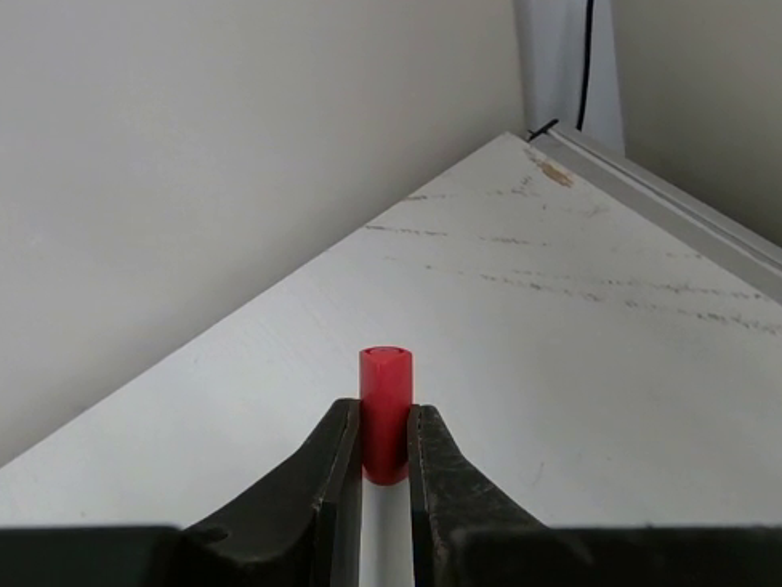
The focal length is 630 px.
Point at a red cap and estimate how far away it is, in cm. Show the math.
Position in the image: (386, 403)
Edge pixels: (386, 347), (386, 485)
Size in the image = 485 − 347 = 138 px
Actual size ≈ 3.1 cm
Distance = focal length × actual size ÷ size in the image = 630 × 3.1 ÷ 138 = 14.2 cm
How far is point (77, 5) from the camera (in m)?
0.269
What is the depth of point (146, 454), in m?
0.349
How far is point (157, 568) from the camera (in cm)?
3.6
